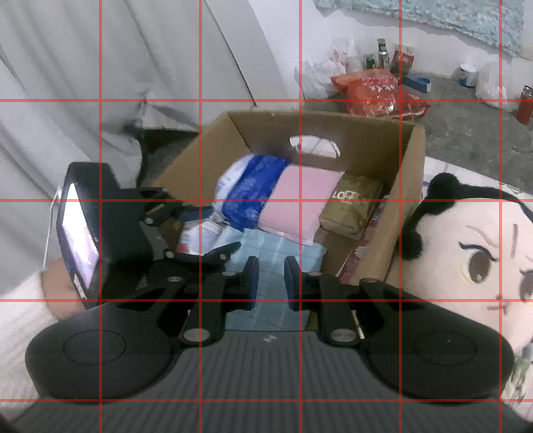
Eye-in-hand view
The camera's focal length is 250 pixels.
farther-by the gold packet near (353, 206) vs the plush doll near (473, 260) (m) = 0.153
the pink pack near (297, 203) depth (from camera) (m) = 0.313
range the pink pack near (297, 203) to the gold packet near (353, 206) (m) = 0.072
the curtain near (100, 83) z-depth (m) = 0.936
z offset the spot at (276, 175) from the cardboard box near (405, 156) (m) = 0.150
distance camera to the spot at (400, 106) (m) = 0.915
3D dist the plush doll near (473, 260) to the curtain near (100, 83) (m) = 1.431
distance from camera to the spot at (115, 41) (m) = 0.847
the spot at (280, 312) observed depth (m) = 0.244
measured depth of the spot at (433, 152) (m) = 0.810
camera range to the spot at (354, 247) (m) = 0.259
